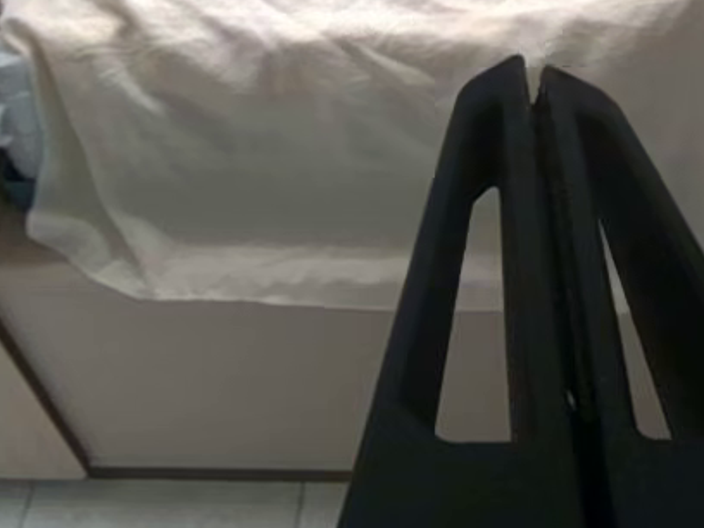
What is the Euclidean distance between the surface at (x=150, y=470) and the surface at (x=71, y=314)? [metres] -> about 0.330 m
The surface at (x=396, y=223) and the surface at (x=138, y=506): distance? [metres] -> about 0.552 m
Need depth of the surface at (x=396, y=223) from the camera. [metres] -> about 1.012 m
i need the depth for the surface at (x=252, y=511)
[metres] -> about 1.340 m
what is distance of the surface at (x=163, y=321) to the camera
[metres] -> about 1.103 m
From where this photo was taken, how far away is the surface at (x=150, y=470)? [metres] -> about 1.379 m
